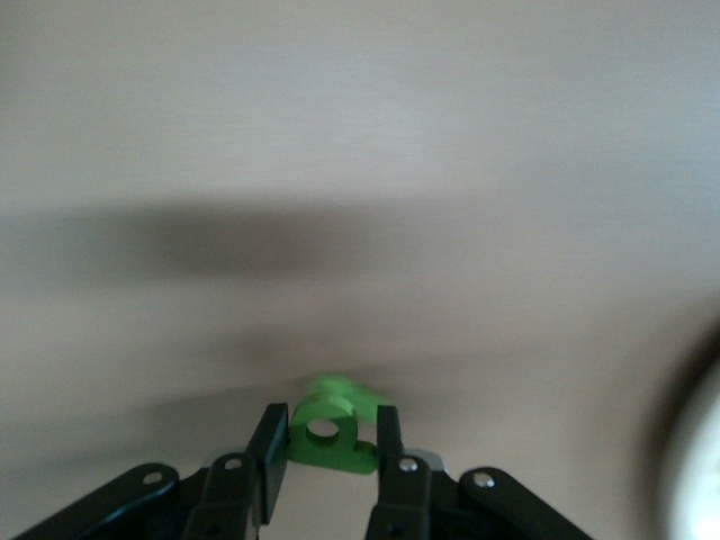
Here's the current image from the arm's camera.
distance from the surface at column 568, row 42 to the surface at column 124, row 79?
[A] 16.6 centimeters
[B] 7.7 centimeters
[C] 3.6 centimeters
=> [A]
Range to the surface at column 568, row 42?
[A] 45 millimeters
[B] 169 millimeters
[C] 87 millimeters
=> [B]
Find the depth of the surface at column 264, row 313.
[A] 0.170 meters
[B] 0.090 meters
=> [A]
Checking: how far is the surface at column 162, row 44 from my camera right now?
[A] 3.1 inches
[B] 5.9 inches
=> [B]
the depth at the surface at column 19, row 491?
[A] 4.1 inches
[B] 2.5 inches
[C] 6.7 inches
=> [C]
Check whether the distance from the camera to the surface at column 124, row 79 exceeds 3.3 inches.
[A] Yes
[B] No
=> [A]
